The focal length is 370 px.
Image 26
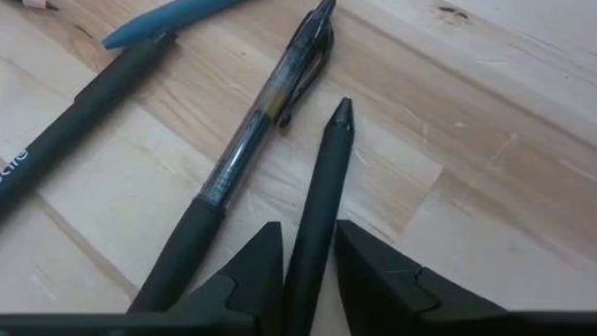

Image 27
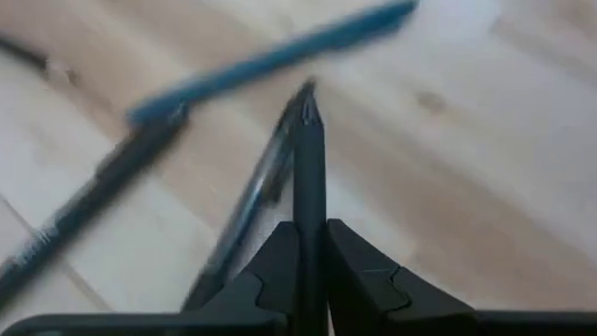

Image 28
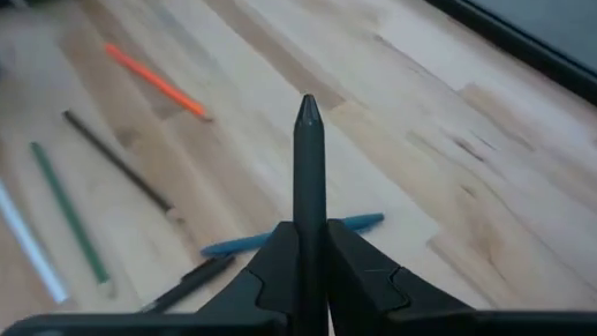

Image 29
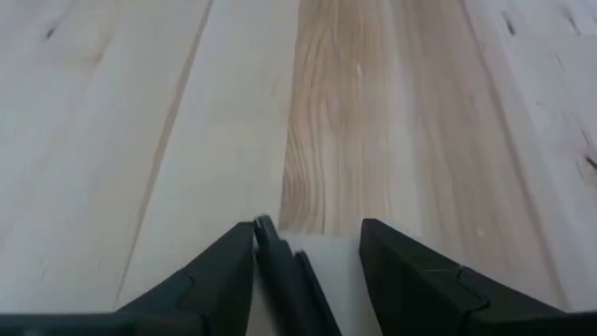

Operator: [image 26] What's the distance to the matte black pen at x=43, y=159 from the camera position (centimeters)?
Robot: 11.5
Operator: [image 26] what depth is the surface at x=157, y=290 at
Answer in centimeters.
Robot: 10.0
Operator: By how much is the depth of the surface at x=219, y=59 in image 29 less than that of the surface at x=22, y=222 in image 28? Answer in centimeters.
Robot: 13.0
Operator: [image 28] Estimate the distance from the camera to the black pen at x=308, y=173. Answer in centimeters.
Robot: 11.6
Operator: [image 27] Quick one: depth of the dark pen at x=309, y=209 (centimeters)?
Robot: 10.9
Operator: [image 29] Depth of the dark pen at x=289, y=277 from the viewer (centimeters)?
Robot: 10.1
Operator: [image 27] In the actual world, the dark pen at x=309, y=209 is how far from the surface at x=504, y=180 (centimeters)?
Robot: 9.2
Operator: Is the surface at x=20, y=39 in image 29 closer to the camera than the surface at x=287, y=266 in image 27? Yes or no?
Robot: no
